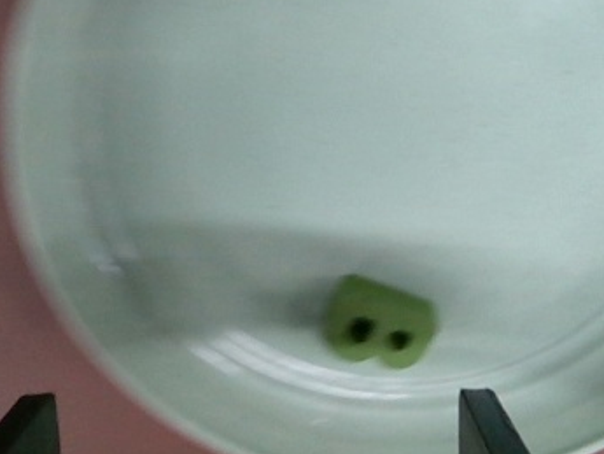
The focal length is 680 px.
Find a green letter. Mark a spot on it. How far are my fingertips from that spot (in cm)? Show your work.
Where the fingertips would meet: at (258, 402), depth ≈ 16.4 cm
Green letter: at (380, 321), depth ≈ 19.7 cm
Forward = object depth − fingertip depth = 19.7 − 16.4 = 3.3 cm
Right of the fingertips ≈ 3.3 cm
Down from the fingertips ≈ -1.1 cm
Distance = √(forward² + right² + down²) = √(3.3² + 3.3² + (-1.1)²) = 4.8 cm
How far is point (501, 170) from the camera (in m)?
0.18
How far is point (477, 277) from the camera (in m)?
0.20
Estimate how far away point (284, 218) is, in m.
0.19
